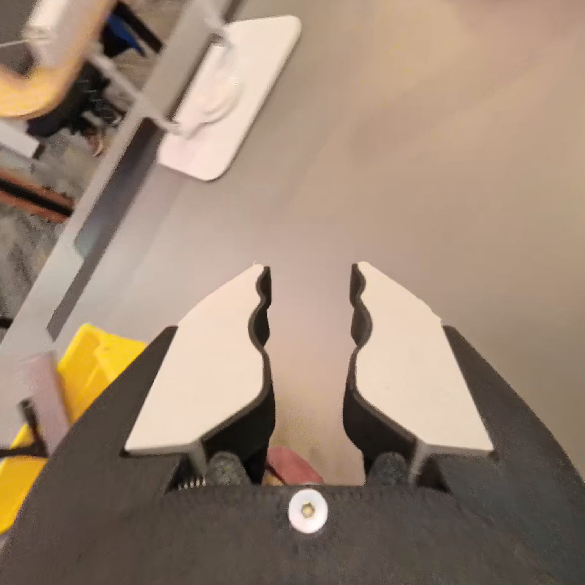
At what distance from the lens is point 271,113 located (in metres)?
0.366

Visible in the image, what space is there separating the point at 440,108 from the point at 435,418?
26.9cm

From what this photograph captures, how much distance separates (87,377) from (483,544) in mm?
322

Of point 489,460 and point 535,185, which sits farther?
point 535,185

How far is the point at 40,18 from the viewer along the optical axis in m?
0.258

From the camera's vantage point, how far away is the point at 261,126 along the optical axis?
1.211 feet

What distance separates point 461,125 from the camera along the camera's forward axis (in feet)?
0.771

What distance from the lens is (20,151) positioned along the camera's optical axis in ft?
10.367

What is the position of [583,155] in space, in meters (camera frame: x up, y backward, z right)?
(0.086, -0.186, 0.182)

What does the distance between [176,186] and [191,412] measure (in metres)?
0.427

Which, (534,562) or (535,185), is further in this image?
(535,185)

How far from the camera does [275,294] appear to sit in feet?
0.966

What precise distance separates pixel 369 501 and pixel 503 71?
0.996 feet

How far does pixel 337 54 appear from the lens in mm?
330

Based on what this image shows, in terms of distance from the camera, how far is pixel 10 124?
10.639ft

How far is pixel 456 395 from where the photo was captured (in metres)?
0.070

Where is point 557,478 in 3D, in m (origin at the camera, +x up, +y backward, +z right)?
(-0.033, -0.054, 0.048)

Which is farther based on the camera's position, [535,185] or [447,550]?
[535,185]

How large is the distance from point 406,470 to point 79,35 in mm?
389

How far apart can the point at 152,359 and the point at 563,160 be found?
25.7 centimetres

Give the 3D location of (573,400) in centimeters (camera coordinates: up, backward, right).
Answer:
(-5.8, -16.2, 15.2)
